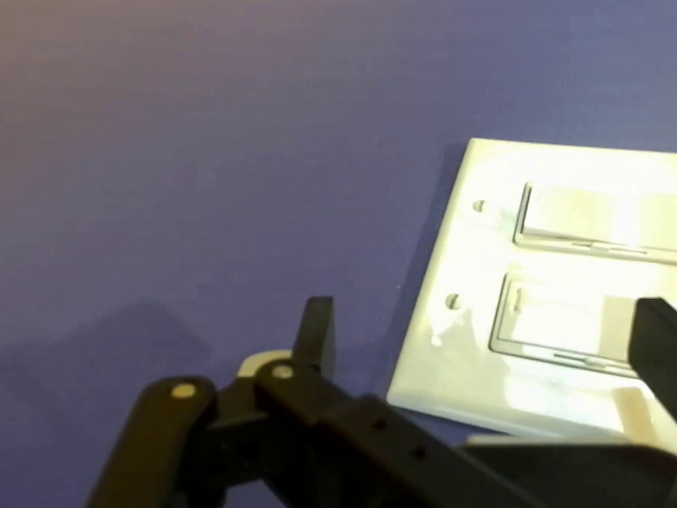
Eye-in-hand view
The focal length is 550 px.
Please determine how far apart point (517,37) and point (562,161) are. (in millimetres)
Answer:
109 mm
How far is point (1,107) located from point (74,283)? (in millimetres)
Answer:
191 mm
Find which of point (590,310) and point (517,37) lies farther from the camera.
Answer:
point (517,37)
whether point (74,283) is farther from the viewer than point (1,107)
Reply YES or NO.
Answer:
NO
Based on this photo, what's the distance between point (590,310) and point (642,349)? (in millimetres)
Answer:
34 mm
farther from camera: point (642,349) or point (261,188)?
Answer:
point (261,188)
Is point (562,161) at less than 150 mm from the camera? Reply YES or NO.
Answer:
NO
